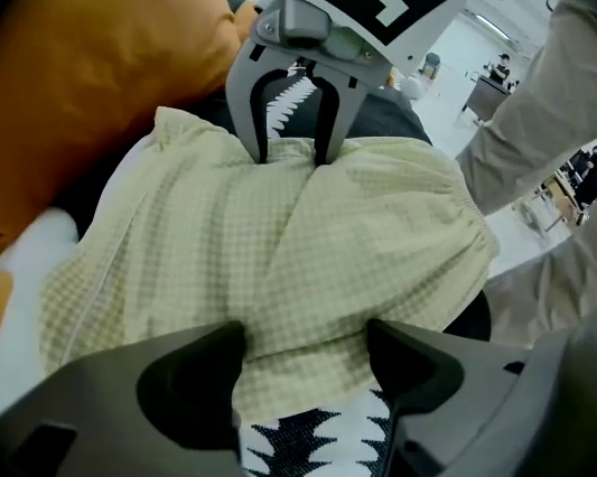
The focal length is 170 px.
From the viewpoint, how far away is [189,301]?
0.09 meters

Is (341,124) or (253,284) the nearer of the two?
(253,284)

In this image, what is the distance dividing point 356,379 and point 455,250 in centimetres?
11.4

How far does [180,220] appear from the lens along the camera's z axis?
12.8 centimetres

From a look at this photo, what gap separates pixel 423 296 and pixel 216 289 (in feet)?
0.43

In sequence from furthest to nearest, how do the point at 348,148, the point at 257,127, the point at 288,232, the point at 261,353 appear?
the point at 348,148 → the point at 257,127 → the point at 288,232 → the point at 261,353

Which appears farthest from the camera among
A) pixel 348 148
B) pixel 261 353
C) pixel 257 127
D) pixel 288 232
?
pixel 348 148

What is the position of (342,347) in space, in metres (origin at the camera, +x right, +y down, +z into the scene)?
(0.023, 0.060, 0.081)

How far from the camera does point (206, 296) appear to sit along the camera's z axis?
0.09m

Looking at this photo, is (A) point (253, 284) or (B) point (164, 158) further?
(B) point (164, 158)

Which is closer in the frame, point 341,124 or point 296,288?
point 296,288

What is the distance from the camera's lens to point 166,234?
118 millimetres

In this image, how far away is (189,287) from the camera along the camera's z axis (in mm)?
91

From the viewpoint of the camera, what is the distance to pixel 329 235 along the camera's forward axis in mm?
103

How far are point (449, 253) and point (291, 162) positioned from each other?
0.16 metres

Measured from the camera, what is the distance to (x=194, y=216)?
127 millimetres

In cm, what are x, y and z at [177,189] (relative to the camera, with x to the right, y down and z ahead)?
(-11.4, -4.6, 13.8)

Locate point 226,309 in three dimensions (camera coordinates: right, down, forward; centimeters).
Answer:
(-4.2, 4.1, 9.1)

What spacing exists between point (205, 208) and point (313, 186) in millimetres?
87

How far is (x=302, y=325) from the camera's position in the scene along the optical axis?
83 mm

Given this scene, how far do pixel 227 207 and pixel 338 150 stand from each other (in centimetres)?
11.9

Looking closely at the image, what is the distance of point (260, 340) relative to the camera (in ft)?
0.27

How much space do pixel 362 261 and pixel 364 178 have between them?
0.07 meters
